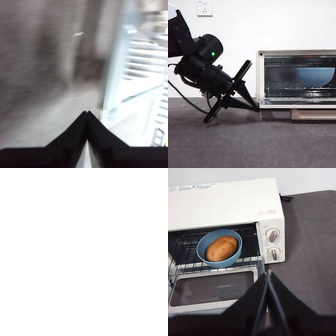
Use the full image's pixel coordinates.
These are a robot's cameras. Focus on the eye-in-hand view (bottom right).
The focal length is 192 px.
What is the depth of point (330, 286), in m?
0.559
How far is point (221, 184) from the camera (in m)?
0.598
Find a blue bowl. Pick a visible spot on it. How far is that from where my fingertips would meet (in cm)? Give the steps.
Where the fingertips would meet: at (269, 277), depth ≈ 13.4 cm
Blue bowl: at (204, 256), depth ≈ 51.6 cm
Ahead = object depth - fingertip depth = 51.6 - 13.4 = 38.2 cm
Right of the fingertips ≈ -17.4 cm
Down from the fingertips ≈ 1.8 cm
Total distance = √(ahead² + right² + down²) = √(38.2² + (-17.4)² + 1.8²) = 42.0 cm
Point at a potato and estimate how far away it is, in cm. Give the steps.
Location: (221, 248)
Edges: (207, 259), (236, 239)
Span in pixels = √((236 - 207)² + (259 - 239)²) = 35 px
Real span ≈ 9.1 cm
Distance from the camera = focal length · real span / span in pixels = 192 · 9.1 / 35 = 49.9 cm
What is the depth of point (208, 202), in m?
0.532
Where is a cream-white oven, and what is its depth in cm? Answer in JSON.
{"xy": [218, 202], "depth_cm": 53.1}
